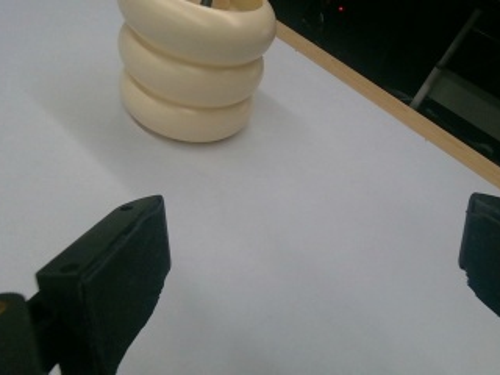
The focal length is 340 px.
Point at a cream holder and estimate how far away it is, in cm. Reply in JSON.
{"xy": [192, 46], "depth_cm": 20.2}
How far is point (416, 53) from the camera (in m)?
1.702
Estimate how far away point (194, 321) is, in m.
0.174
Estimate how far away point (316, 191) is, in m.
0.271
